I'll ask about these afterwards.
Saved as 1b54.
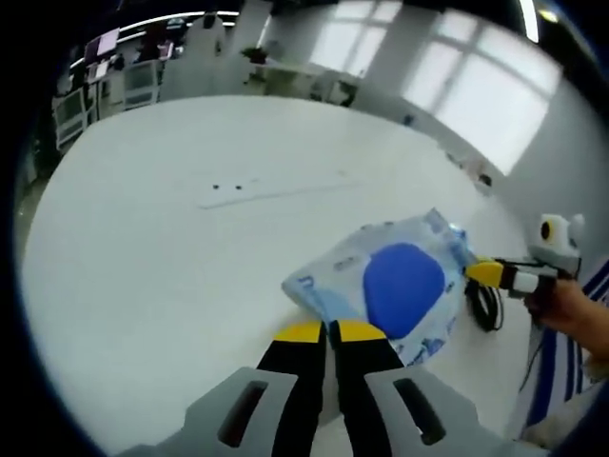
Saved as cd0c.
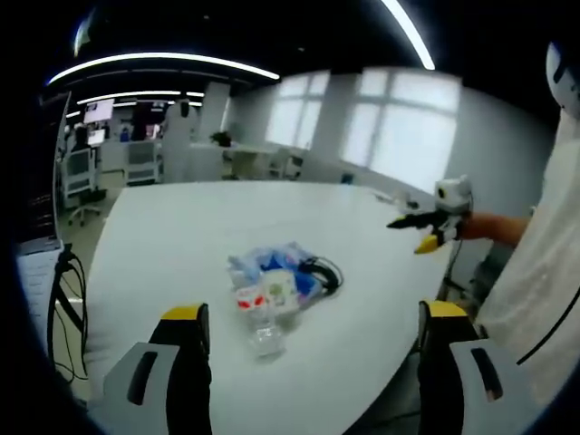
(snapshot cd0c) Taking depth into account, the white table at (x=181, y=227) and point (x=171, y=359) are 23.9 inches apart.
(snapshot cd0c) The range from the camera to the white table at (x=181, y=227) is 20.7 inches.
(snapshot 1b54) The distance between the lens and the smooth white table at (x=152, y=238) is 6.6 inches.
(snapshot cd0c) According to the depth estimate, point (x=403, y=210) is 59.0 inches from the camera.
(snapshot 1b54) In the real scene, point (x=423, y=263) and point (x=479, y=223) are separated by 21.6 inches, point to point.
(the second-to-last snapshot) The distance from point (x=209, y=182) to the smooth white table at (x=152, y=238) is 4.7 inches.
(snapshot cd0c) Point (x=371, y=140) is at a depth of 102.2 inches.
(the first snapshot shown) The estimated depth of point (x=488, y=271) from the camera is 6.8 inches.
